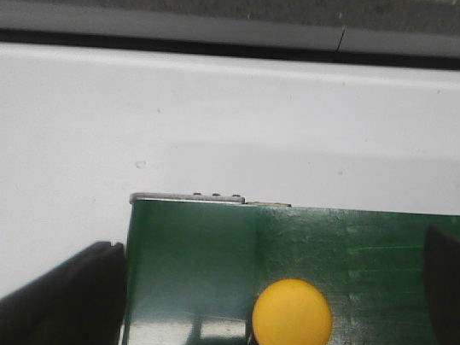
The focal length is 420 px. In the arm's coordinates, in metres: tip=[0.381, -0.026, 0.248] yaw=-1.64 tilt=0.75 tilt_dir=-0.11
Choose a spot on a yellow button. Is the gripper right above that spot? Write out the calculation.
Yellow button: at (291, 315)
Going straight down, the gripper lands at: (256, 314)
Offset right in the image ≈ 0.017 m
Offset up in the image ≈ 0.000 m
Image right, in the arm's axes = (cos(yaw), sin(yaw)) = (cos(-1.64), sin(-1.64)) = (-0.069, -0.998)
Image up, in the arm's axes = (-sin(yaw), cos(yaw)) = (0.998, -0.069)
Move = offset right × image right + offset up × image up = 0.017 × (-0.069, -0.998) + 0.000 × (0.998, -0.069) = (-0.001, -0.017) m
Target = tip + move = (0.381, -0.026) + (-0.001, -0.017) = (0.380, -0.043) m
Length of the move = √((-0.001)² + (-0.017)²) = 0.017 m
Lined up (within 0.02 m)? 0.017 < 0.02, so yes
